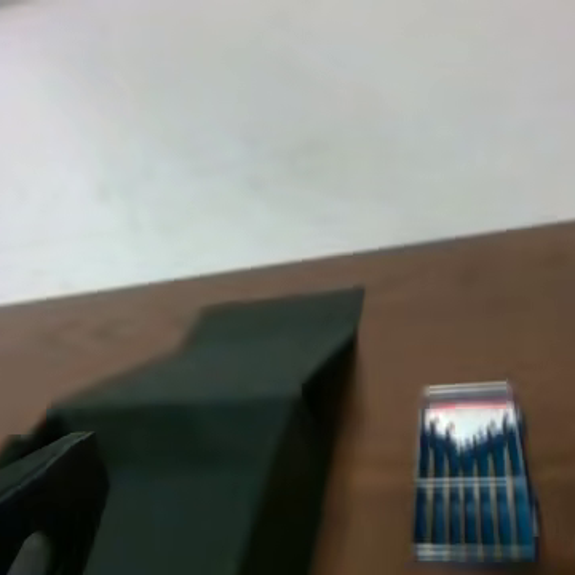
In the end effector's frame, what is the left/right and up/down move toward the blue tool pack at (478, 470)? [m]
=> 0.084 m to the right; 0.179 m down
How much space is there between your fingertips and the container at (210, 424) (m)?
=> 0.294 m
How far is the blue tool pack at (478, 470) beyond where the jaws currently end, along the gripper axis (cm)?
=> 18.6 cm
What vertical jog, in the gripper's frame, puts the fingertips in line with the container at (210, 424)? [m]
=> 0.169 m down
